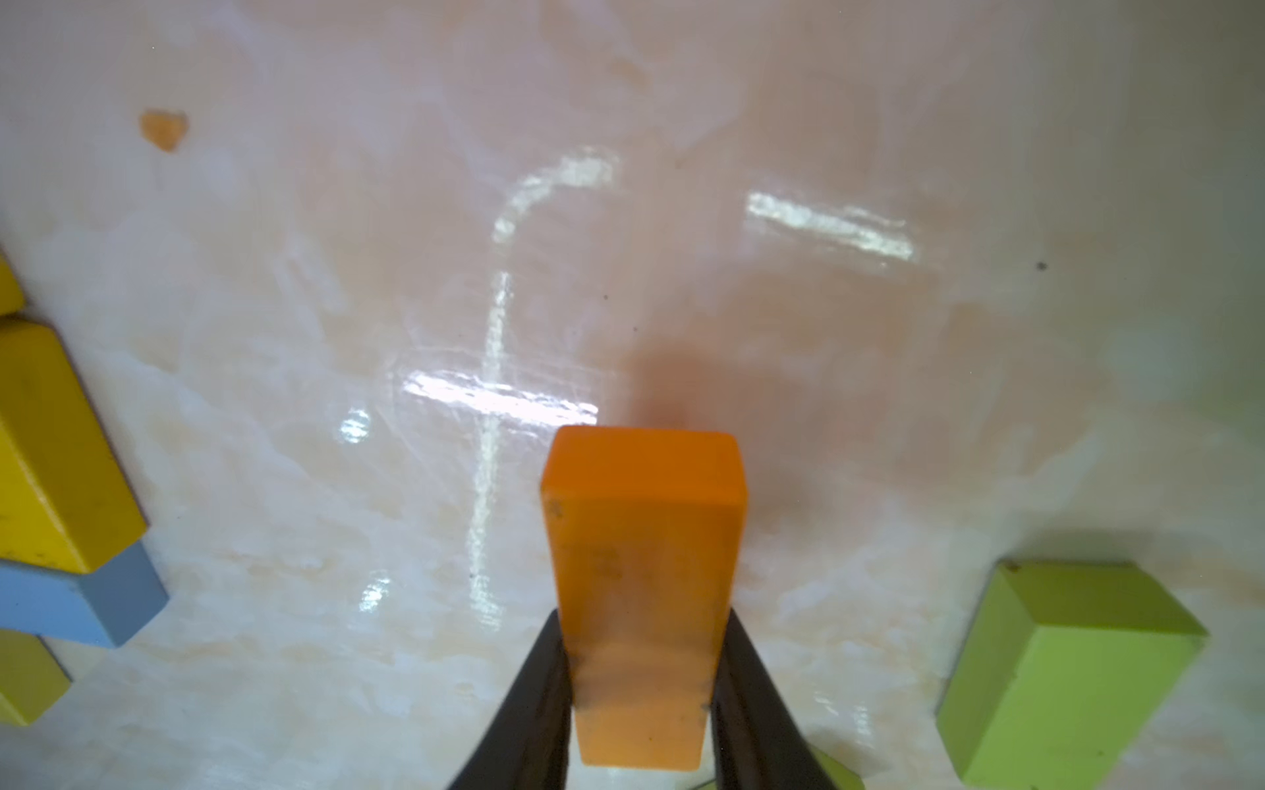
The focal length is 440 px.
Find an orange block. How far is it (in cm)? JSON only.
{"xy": [643, 495], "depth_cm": 5.9}
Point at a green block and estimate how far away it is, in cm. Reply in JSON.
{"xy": [1082, 640], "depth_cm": 9.0}
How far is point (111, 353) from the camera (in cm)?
10.0
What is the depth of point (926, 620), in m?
0.113
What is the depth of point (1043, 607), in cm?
9.2
